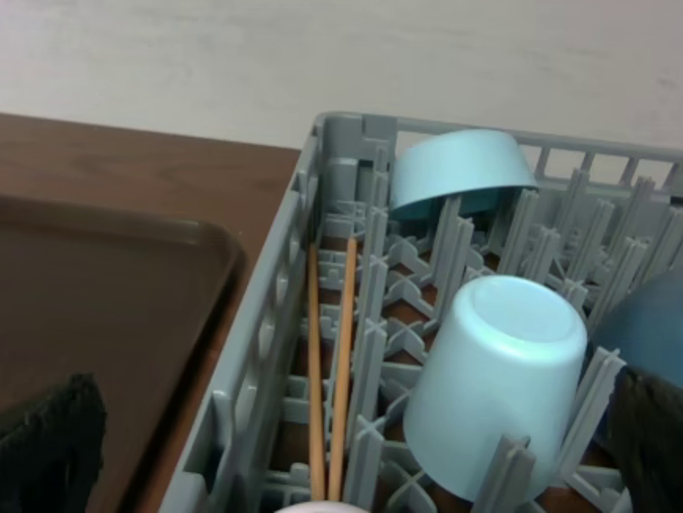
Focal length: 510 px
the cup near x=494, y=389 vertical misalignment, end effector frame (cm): down 7.4
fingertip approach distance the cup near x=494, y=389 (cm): 8.8
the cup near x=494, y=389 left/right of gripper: right
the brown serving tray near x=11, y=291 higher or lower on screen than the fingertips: higher
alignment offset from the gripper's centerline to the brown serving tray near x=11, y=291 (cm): left 23.6, then down 11.9
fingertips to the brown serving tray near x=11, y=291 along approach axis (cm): 23.2
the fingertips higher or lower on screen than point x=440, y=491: higher
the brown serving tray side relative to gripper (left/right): left
